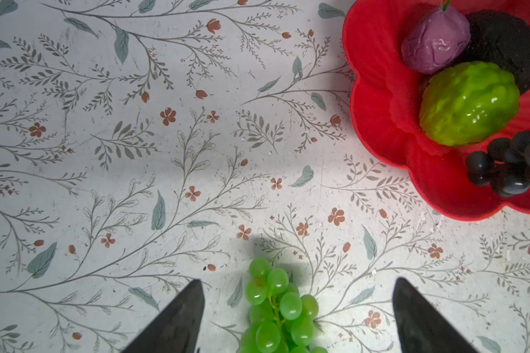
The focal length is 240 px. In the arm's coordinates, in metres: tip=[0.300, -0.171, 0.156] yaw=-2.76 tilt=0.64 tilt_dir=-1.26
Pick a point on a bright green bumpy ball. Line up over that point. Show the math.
Bright green bumpy ball: pixel (470, 98)
Where the gripper would land: (287, 239)
Error right in the picture ~ 0.147 m
Error up in the picture ~ 0.109 m
Picture right, in the arm's axes = (cos(yaw), sin(yaw)) = (cos(-2.76), sin(-2.76)) = (-0.928, -0.372)
Picture up, in the arm's axes = (-sin(yaw), cos(yaw)) = (0.372, -0.928)
Move = error right * picture right + error up * picture up = 0.147 * (-0.928, -0.372) + 0.109 * (0.372, -0.928) = (-0.096, -0.156) m
Goal = tip + move = (0.300, -0.171) + (-0.096, -0.156) = (0.204, -0.327) m
Distance to move = sqrt((-0.096)**2 + (-0.156)**2) = 0.183 m
Already lined up (within 0.02 m)? 0.183 >= 0.02, so no
